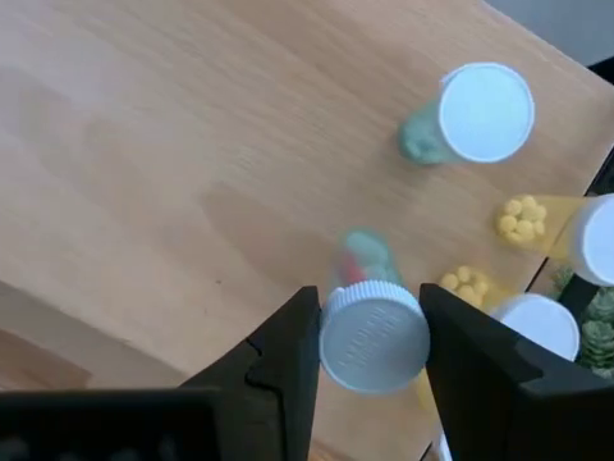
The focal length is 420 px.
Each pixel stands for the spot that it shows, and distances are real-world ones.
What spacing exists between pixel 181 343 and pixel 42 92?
0.112 metres

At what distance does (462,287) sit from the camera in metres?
0.170

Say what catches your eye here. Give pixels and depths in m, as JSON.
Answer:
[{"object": "white-capped bottle", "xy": [374, 336], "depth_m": 0.089}]

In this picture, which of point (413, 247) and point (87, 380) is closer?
point (413, 247)

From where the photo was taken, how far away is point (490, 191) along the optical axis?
169mm

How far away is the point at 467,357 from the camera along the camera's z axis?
0.072m

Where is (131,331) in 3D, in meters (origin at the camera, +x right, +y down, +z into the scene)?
(-0.073, 0.042, 0.177)

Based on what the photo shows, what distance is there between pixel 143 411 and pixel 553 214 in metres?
0.169

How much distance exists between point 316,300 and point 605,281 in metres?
0.083

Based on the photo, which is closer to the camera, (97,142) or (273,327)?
(273,327)

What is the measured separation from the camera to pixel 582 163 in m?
0.166

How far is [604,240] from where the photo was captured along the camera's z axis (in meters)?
0.109

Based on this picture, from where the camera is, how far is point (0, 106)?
0.544ft

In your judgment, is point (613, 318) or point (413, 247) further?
point (613, 318)

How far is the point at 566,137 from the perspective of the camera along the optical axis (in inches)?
6.49

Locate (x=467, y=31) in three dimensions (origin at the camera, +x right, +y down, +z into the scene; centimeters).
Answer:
(6.4, -7.9, 16.0)

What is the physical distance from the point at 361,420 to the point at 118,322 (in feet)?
0.370

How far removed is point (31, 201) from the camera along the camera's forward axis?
17.1 cm
